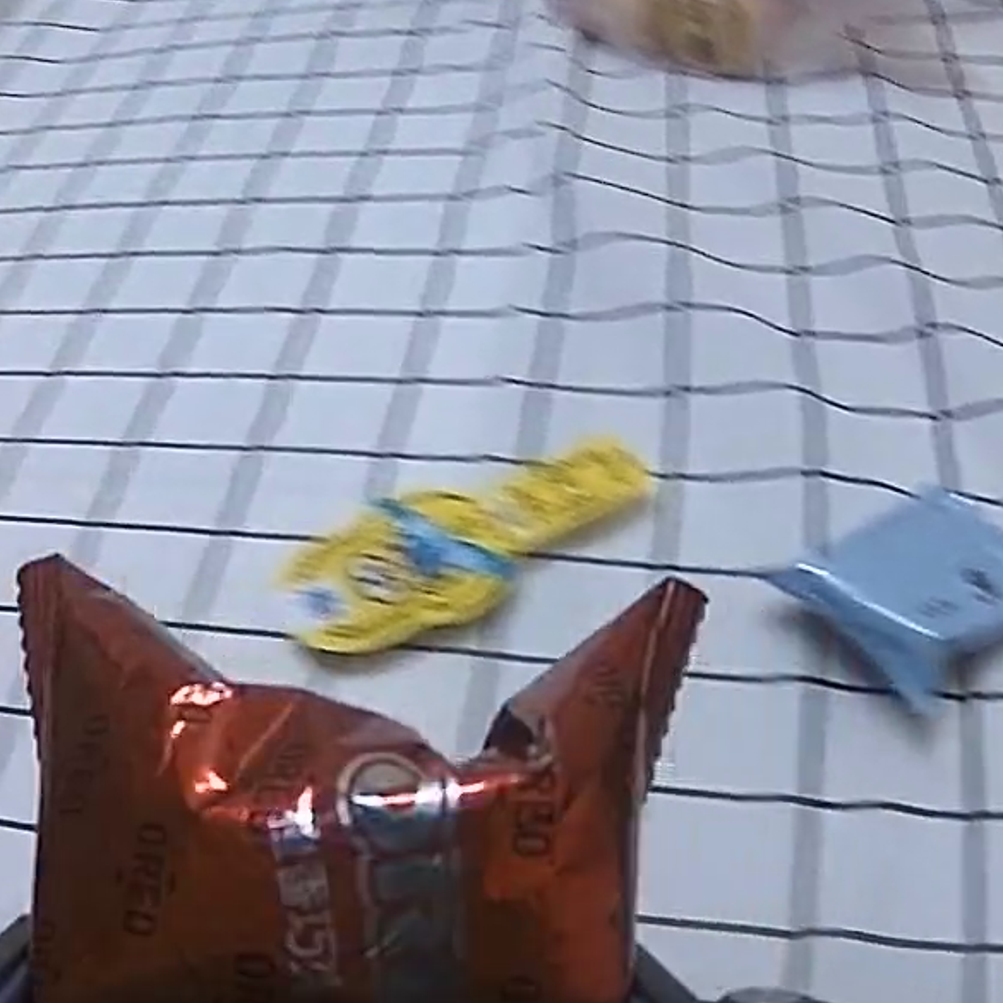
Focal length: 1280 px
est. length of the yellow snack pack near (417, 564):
0.12 metres.
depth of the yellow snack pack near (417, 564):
0.38 metres.
